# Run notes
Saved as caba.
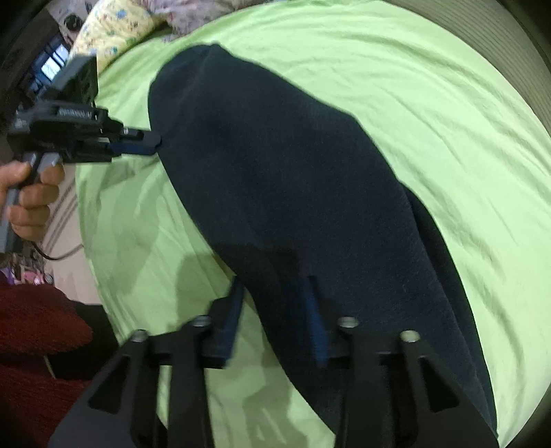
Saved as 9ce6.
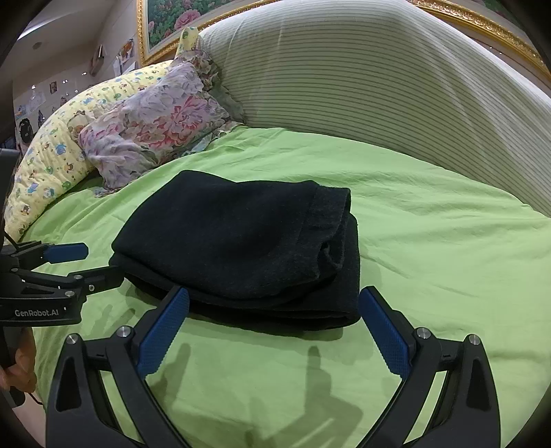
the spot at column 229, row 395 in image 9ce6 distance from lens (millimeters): 121
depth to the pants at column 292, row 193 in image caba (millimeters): 163
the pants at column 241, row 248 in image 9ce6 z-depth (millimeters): 155
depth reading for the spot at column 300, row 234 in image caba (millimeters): 158
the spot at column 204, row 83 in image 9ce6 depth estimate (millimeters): 435
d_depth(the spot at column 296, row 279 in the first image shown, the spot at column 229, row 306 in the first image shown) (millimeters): 60
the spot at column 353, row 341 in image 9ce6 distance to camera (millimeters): 146
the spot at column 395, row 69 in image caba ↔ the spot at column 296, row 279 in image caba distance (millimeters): 282
